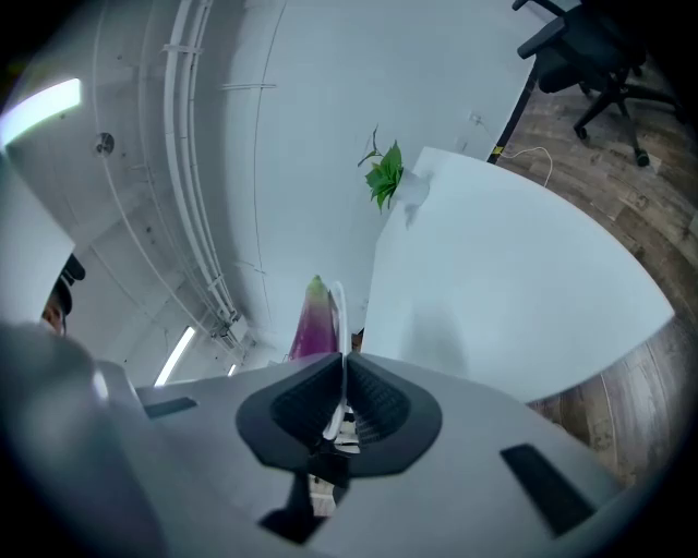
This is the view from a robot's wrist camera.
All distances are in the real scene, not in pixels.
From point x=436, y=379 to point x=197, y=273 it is 353 centimetres.
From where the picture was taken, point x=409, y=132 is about 99 centimetres away.
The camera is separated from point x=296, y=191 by 158 centimetres.
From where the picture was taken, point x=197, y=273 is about 233 centimetres away.
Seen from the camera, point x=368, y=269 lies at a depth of 213 centimetres.
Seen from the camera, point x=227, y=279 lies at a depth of 318 centimetres.
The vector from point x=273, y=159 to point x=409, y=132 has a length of 129 centimetres.
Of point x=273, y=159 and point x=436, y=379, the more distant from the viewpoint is point x=273, y=159.
